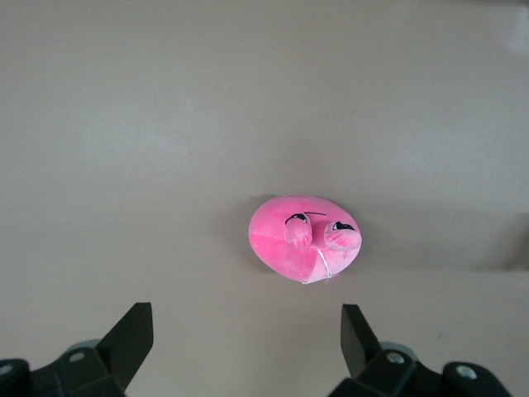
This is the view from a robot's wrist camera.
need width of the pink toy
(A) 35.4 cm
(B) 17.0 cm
(B) 17.0 cm
